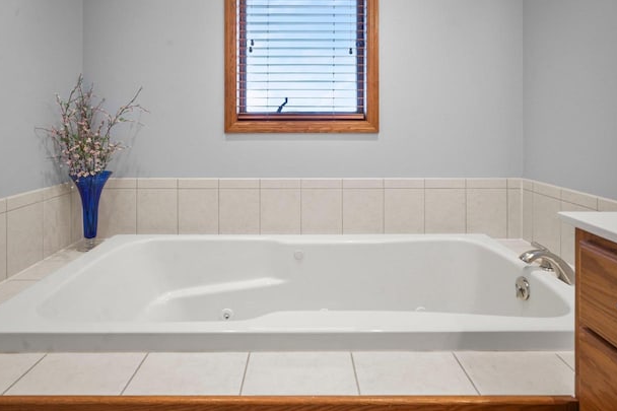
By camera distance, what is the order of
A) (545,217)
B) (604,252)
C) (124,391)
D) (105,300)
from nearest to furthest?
(604,252) < (124,391) < (105,300) < (545,217)

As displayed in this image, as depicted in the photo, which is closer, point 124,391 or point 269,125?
point 124,391

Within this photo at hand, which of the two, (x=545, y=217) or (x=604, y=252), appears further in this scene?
(x=545, y=217)

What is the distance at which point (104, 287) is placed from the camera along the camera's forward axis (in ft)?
7.16

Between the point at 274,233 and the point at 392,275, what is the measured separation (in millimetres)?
660

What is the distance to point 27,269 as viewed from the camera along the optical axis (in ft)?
7.27

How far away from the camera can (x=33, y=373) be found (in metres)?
1.29

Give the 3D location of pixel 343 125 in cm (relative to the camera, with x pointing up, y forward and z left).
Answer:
(42, 276, -18)

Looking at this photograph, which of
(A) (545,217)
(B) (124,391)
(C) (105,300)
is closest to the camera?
(B) (124,391)

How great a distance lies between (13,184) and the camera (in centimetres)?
216

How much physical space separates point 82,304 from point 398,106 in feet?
5.90

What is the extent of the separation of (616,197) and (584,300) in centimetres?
107

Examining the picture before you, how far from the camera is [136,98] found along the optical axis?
2757 mm

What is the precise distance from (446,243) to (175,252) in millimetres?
1335

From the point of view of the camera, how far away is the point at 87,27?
2.74 m

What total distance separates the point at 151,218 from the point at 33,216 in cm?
62

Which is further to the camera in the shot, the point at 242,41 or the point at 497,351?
the point at 242,41

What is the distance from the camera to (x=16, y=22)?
7.05ft

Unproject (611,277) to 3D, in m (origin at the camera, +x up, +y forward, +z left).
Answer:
(-0.13, 0.97, -0.56)

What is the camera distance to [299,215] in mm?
2791

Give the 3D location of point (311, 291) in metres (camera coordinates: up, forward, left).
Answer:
(-0.42, 2.58, -0.01)

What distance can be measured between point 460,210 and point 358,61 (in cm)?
98

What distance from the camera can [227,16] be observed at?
2731 mm
